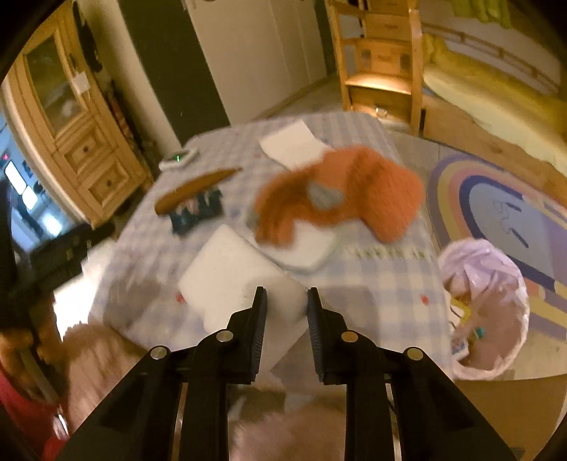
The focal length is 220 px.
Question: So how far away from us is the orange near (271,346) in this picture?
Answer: Can't see any orange.

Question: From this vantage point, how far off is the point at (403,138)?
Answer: 40.6 inches.

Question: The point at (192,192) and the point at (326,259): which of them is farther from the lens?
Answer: The point at (192,192).

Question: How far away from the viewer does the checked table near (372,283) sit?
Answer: 7.0 inches.

